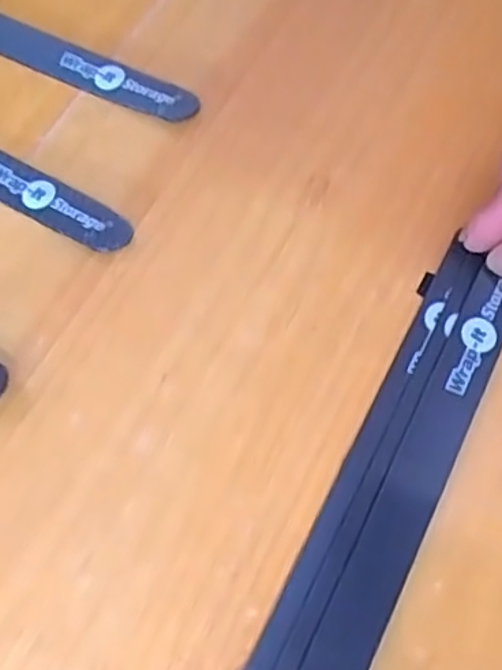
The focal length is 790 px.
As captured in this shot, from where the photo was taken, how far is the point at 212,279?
302mm

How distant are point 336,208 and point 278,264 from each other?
0.034 meters

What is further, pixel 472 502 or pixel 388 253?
pixel 388 253

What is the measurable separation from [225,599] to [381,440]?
2.85 inches

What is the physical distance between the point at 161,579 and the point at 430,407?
106 millimetres

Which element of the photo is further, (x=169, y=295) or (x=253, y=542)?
(x=169, y=295)

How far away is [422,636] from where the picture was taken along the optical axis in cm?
25.3

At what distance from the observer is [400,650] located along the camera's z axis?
9.98 inches

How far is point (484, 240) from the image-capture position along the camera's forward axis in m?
0.281

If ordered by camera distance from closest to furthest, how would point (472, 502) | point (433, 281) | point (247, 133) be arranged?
point (472, 502)
point (433, 281)
point (247, 133)

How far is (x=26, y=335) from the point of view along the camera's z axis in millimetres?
299

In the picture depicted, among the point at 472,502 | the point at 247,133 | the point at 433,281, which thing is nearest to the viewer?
the point at 472,502

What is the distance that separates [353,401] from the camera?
0.281 m

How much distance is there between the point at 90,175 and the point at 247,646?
185 mm

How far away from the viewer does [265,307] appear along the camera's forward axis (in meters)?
0.296

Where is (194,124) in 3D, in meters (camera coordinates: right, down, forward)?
(-0.024, -0.089, 0.328)

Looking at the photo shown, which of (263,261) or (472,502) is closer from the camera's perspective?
(472,502)

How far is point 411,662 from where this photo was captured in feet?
0.826

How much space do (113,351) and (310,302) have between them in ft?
0.244

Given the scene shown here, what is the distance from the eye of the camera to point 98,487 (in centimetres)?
27.9

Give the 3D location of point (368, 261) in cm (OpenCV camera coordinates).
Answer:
(4.6, -2.9, 30.1)

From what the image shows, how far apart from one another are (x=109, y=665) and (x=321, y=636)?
0.066 m

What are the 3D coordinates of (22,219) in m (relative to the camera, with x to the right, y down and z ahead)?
(-0.089, -0.046, 0.314)
